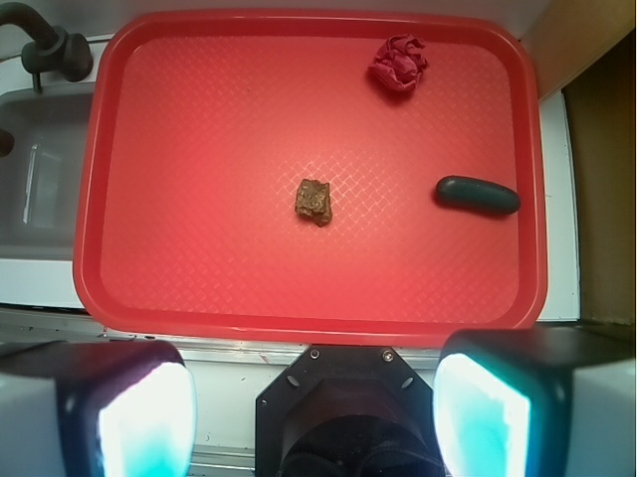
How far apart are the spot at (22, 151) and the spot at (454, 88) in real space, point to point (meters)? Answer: 0.381 m
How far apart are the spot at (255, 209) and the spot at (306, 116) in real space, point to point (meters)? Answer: 0.084 m
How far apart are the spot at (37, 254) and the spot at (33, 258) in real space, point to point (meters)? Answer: 0.005 m
